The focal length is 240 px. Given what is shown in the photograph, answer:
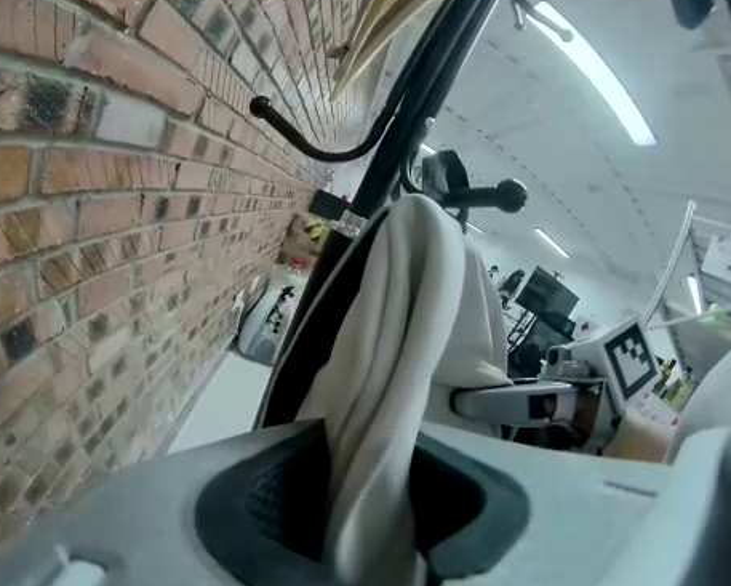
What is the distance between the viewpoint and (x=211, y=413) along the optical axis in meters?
0.91

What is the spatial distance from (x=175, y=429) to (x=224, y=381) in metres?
0.40

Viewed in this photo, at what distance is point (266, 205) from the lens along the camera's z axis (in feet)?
3.04

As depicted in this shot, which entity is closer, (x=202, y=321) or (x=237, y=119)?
(x=237, y=119)

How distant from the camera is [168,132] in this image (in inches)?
10.33

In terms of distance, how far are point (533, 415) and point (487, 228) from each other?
14.665 feet

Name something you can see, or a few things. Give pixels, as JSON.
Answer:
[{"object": "rack", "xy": [424, 77]}]

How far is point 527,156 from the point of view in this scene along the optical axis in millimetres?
2911

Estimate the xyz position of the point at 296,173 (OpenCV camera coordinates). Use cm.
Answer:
(-35.4, -62.5, 116.8)

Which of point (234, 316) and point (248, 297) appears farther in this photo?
point (248, 297)

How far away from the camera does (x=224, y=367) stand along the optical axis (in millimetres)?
1175

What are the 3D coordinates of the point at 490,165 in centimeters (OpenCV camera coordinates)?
(197.1, -202.9, 337.6)

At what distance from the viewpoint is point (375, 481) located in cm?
7.3

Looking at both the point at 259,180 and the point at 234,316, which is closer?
the point at 259,180

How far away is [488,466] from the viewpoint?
2.36 inches

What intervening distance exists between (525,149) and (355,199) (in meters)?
3.92

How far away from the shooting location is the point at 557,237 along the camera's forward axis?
12.436 ft

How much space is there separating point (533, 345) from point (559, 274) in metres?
2.23
